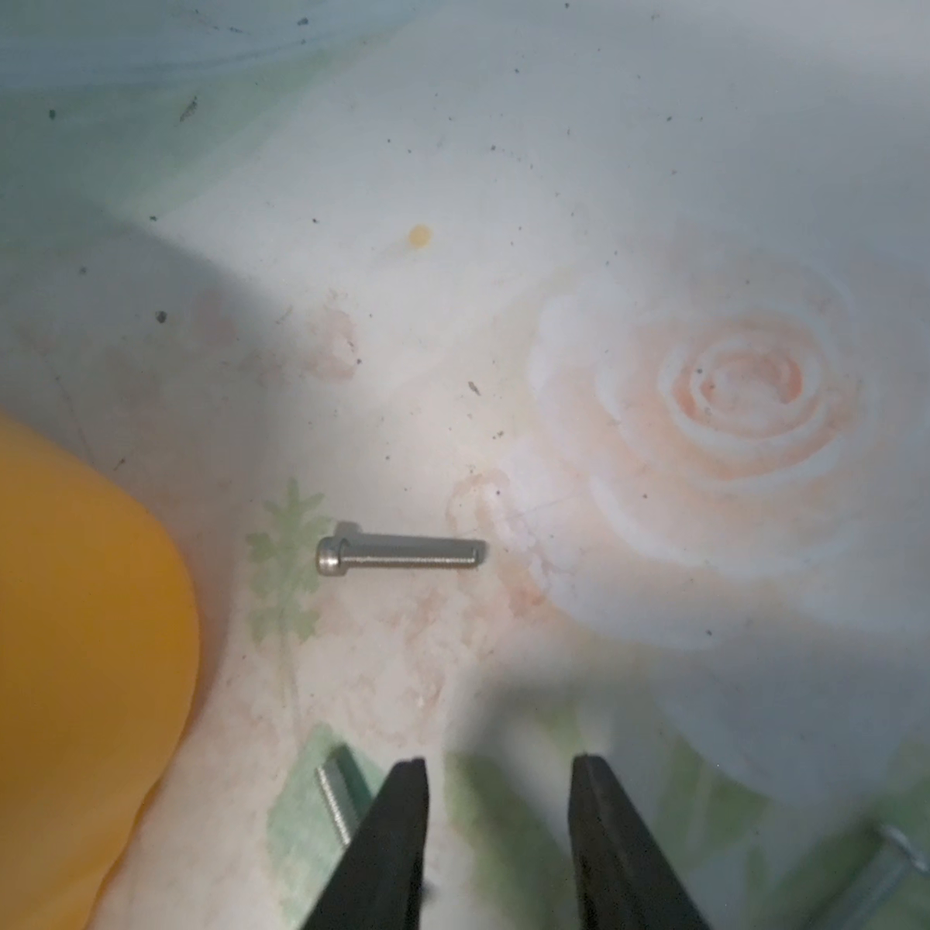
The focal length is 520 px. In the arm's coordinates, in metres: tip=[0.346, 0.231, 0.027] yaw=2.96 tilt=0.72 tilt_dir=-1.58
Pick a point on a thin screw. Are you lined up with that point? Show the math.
Thin screw: pixel (346, 553)
Spot straight below the gripper: (499, 758)
Error right in the picture ~ -0.036 m
Error up in the picture ~ 0.040 m
Picture right, in the arm's axes = (cos(yaw), sin(yaw)) = (cos(2.96), sin(2.96)) = (-0.984, 0.181)
Picture up, in the arm's axes = (-sin(yaw), cos(yaw)) = (-0.181, -0.984)
Move = error right * picture right + error up * picture up = -0.036 * (-0.984, 0.181) + 0.040 * (-0.181, -0.984) = (0.028, -0.046) m
Target = tip + move = (0.346, 0.231) + (0.028, -0.046) = (0.374, 0.185) m
Length of the move = sqrt(0.028**2 + (-0.046)**2) = 0.054 m
Lined up (within 0.02 m)? 0.054 >= 0.02, so no
